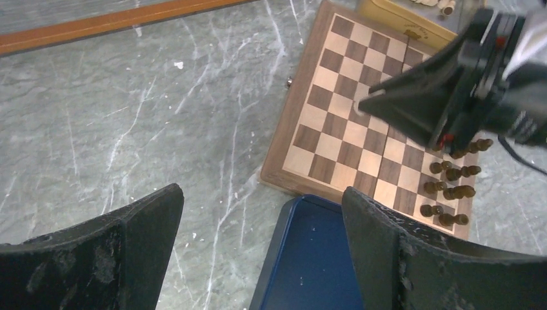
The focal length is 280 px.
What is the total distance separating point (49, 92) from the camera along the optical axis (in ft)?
1.091

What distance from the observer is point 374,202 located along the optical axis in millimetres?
115

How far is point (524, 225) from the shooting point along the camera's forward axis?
414 mm

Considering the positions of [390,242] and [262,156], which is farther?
[262,156]

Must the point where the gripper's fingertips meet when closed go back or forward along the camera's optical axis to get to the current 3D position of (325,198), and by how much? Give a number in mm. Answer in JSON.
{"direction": "forward", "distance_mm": 161}

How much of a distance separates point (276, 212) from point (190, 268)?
0.390 feet

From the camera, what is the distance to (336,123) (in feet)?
1.204

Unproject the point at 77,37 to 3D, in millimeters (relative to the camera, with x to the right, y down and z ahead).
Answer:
(-250, -152, 352)

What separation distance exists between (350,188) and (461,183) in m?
0.329

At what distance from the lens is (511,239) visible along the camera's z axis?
1.326 feet

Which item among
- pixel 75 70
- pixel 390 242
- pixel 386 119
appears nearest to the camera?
pixel 390 242

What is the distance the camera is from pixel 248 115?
0.373 metres

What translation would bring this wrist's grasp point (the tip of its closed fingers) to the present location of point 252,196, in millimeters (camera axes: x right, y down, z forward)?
(-19, 32, 200)

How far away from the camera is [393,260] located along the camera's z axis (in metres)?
0.085

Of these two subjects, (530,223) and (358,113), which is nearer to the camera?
(358,113)

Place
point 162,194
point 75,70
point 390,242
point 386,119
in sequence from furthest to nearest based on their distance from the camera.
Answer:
point 75,70
point 386,119
point 162,194
point 390,242

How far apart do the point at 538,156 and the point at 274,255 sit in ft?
1.544

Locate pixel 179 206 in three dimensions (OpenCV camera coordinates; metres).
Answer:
(-0.048, 0.026, 0.144)

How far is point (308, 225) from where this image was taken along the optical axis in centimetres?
35.0

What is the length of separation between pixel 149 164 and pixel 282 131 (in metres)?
0.167

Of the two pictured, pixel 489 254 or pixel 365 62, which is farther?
pixel 365 62

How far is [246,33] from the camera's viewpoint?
40.2 cm

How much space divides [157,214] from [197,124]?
255mm

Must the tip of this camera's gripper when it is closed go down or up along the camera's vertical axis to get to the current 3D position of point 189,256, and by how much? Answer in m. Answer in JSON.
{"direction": "down", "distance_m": 0.098}

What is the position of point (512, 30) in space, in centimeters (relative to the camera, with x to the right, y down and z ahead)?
(16.1, -8.5, 18.5)

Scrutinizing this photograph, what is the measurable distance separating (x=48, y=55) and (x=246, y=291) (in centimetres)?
37.6

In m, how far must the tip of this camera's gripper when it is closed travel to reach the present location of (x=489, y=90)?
0.157
